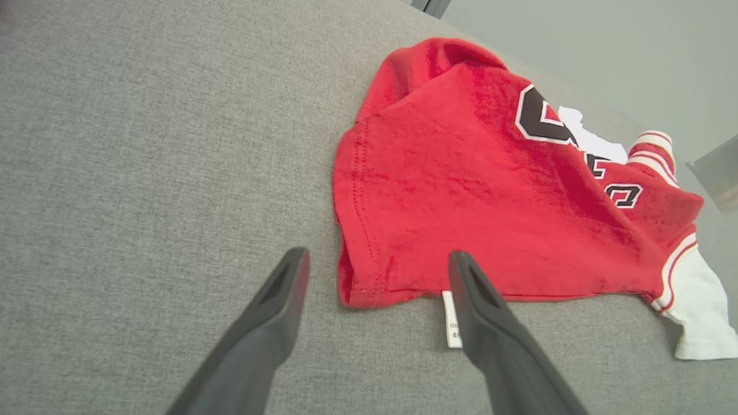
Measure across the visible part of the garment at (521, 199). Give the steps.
True size ≈ 15.9 cm
Edges: (518, 300), (525, 79)
Apparent size = √((525 − 518)² + (300 − 79)²) = 221 px
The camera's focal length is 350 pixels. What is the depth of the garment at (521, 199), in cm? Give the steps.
Distance = focal length × true size / apparent size = 350 × 15.9 / 221 = 25.2 cm
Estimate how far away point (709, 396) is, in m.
0.294
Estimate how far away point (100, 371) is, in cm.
13.4
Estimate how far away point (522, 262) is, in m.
0.234
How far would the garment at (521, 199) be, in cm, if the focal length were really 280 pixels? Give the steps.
Distance = focal length × true size / apparent size = 280 × 15.9 / 221 = 20.1 cm
